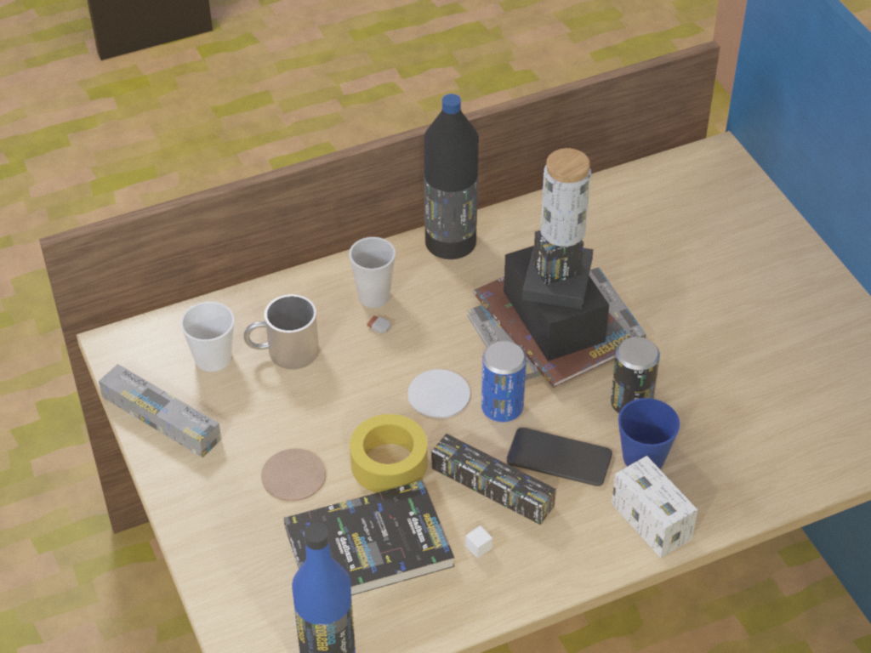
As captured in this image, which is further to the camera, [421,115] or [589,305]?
[421,115]

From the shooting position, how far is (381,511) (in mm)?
2423

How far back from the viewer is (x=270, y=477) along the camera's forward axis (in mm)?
2490

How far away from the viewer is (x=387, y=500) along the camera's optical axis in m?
2.437

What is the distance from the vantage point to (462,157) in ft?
8.652

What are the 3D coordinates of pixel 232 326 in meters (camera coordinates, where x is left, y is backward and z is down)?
(0.315, -2.586, 0.001)

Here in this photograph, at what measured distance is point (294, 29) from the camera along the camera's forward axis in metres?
4.311

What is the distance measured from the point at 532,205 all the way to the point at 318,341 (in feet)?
1.565

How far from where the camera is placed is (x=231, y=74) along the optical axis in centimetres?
418.8

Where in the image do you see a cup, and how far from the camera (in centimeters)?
(647, 430), 252.1 centimeters

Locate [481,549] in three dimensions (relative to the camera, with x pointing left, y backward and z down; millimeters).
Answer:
(-65, -2386, 320)

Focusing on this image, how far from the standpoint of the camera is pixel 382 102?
4.113m

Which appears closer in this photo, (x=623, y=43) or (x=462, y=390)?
(x=462, y=390)

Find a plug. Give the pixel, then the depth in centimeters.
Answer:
(379, 324), 268.6 centimeters

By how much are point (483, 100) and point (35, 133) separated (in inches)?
43.16

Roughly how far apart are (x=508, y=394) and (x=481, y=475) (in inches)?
5.62

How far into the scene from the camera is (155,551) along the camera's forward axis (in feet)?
10.547

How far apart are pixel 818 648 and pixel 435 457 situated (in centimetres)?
100.2
